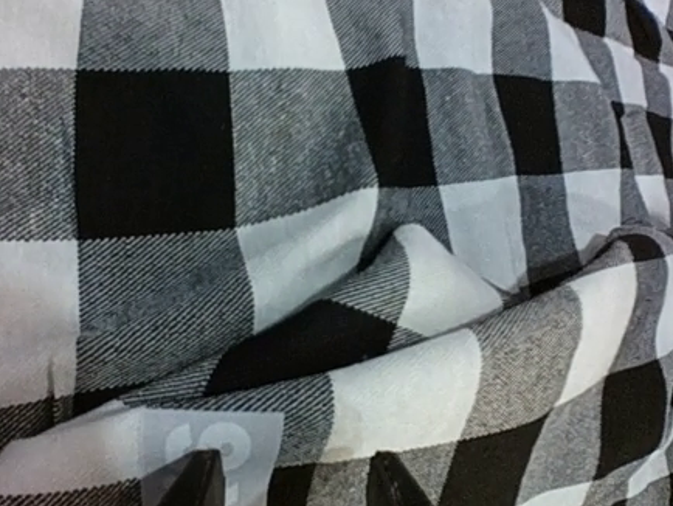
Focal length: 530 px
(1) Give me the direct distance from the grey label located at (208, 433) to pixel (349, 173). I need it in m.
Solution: about 0.081 meters
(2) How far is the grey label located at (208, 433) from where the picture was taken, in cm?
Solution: about 9.6 centimeters
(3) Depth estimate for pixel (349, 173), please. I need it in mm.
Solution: about 145 millimeters
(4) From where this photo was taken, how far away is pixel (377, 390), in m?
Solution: about 0.106 meters
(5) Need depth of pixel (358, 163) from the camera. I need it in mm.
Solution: about 147 millimeters
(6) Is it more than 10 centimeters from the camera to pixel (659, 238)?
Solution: yes
